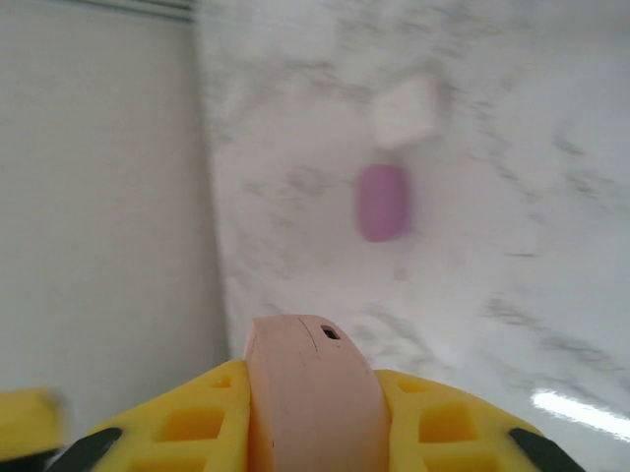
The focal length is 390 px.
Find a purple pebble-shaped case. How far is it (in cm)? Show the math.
Position in the image: (381, 202)
Edge pixels: (383, 164), (383, 241)
Size in pixels = 241 - 164 = 77 px
Real size ≈ 5.7 cm
Depth = focal length * real size / size in pixels = 390 * 5.7 / 77 = 28.9 cm
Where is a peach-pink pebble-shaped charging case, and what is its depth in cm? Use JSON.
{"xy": [307, 366], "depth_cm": 7.6}
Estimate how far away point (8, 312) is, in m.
0.589
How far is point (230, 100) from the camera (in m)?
0.580
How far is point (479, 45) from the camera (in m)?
0.230
